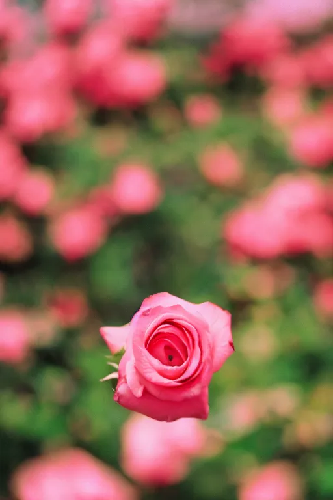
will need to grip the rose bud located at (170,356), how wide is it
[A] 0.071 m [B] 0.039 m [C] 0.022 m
[A]
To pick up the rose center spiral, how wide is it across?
0.023 m
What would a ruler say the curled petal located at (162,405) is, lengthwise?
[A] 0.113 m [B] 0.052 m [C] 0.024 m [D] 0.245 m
[B]
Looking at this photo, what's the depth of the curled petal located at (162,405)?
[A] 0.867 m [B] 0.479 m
[B]
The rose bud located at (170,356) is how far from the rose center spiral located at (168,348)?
0.005 m
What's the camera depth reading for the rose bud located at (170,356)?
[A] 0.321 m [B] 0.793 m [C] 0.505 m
[C]
